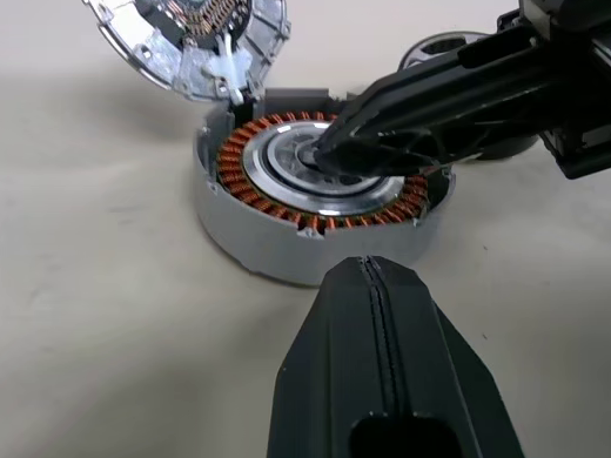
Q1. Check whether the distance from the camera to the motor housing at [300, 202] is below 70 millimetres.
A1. No.

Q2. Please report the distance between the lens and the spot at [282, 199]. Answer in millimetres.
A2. About 148 millimetres.

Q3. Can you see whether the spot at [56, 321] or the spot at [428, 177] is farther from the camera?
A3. The spot at [428, 177].

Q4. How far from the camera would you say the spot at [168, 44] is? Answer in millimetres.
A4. About 165 millimetres.

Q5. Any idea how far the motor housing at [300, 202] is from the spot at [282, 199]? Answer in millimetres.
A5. About 6 millimetres.

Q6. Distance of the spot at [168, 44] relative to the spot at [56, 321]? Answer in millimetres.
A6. About 100 millimetres.

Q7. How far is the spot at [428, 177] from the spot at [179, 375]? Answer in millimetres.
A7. About 107 millimetres.

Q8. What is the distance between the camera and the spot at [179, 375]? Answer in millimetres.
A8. About 122 millimetres.

